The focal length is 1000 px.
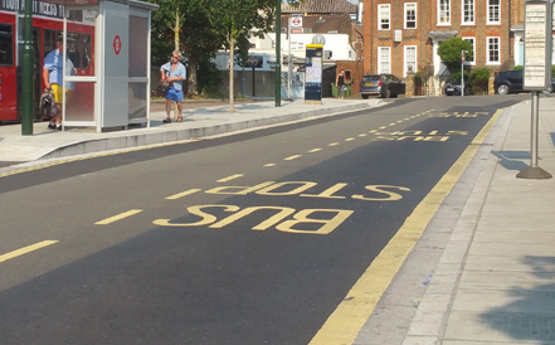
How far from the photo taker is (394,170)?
14.0m

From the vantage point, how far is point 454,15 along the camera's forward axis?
243 feet

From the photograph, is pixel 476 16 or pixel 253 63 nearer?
pixel 253 63

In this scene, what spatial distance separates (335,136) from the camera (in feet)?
70.3

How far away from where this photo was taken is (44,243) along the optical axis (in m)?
8.19

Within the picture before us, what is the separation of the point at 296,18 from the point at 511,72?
15007mm

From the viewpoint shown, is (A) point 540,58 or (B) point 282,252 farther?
(A) point 540,58

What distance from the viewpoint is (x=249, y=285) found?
6732mm

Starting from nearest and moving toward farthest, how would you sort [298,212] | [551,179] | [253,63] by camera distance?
[298,212], [551,179], [253,63]

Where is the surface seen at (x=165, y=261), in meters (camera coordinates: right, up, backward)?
(-0.83, -0.65, -7.46)

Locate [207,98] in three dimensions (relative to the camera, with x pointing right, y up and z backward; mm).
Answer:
(-3692, 3864, -52341)

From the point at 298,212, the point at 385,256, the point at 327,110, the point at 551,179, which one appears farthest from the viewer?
the point at 327,110

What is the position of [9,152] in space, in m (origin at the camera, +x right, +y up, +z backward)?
(-4.25, 0.31, -15.86)

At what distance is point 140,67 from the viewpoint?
2148 centimetres

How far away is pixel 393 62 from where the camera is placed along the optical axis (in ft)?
249

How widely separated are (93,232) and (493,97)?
48.7 m

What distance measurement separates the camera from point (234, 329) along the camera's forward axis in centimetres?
567

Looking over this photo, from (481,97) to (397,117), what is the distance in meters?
26.6

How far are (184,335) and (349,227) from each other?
12.3ft

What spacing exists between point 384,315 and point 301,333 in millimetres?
639

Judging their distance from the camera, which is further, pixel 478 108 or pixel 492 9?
pixel 492 9

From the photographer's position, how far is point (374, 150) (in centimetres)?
1748

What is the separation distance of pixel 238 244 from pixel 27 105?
36.6 feet
